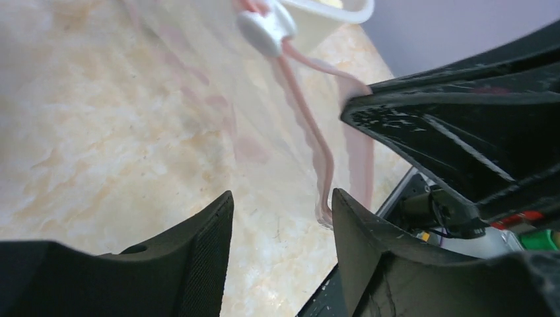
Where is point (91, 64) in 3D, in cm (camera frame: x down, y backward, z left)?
(-10.8, -32.5, 22.2)

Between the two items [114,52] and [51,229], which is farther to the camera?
[114,52]

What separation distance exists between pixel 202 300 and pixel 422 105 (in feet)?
0.373

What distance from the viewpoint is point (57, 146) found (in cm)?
28.3

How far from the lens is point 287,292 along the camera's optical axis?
1.190 ft

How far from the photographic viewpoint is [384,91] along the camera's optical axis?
0.427ft

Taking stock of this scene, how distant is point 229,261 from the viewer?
0.338 metres

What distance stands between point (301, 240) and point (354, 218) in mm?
306

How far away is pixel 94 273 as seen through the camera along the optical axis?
0.044 m

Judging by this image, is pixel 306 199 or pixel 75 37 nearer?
pixel 75 37

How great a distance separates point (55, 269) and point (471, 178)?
0.158 metres

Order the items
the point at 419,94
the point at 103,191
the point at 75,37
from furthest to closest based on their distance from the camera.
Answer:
1. the point at 75,37
2. the point at 103,191
3. the point at 419,94

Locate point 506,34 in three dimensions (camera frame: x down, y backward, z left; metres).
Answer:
(-0.241, -0.548, -0.430)

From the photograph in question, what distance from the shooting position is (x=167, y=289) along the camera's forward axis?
2.49 inches

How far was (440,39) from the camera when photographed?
0.624 metres

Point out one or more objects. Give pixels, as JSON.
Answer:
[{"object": "pink zipper", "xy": [310, 125]}]

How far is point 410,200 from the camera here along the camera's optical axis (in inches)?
19.81

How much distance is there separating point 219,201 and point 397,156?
0.519 m
